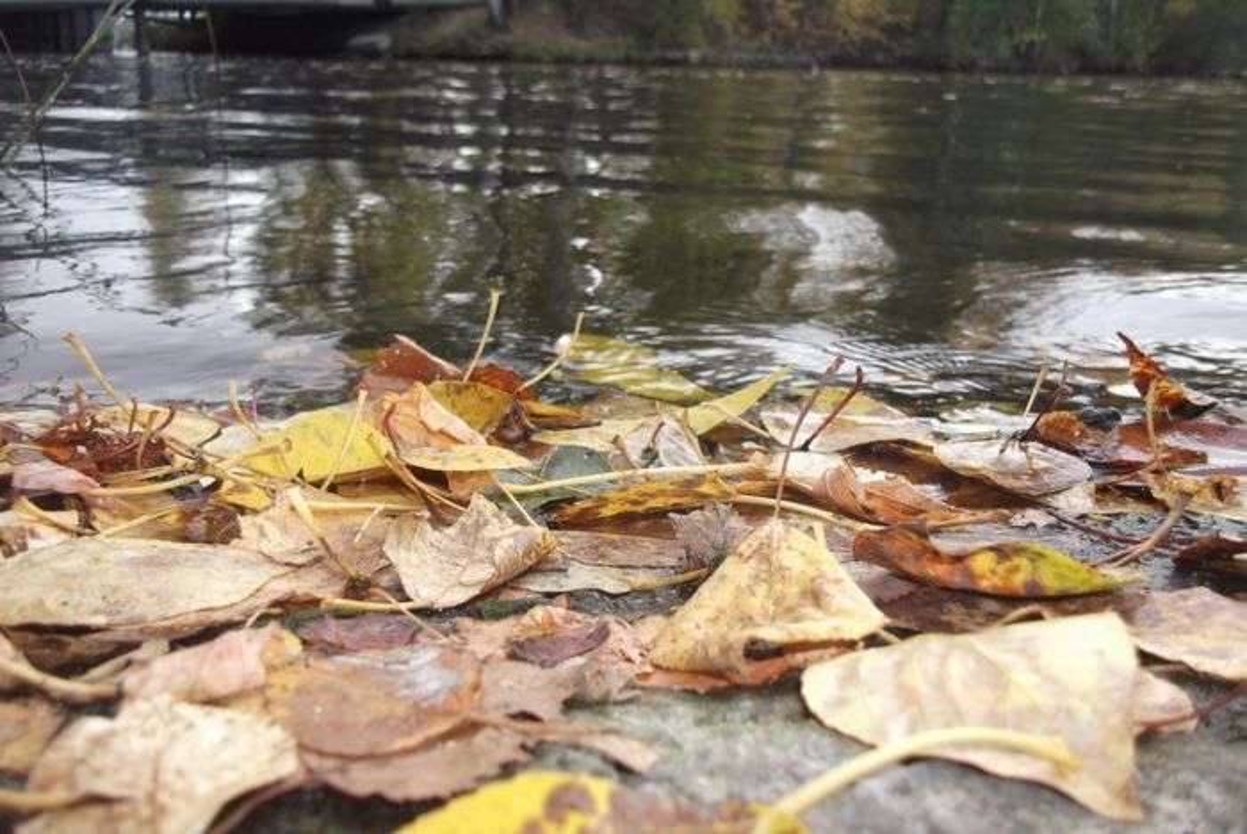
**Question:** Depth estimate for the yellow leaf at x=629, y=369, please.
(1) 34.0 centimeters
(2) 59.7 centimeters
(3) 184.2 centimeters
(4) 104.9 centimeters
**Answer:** 2

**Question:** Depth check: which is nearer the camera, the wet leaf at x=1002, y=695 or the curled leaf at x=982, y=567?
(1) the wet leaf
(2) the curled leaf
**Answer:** 1

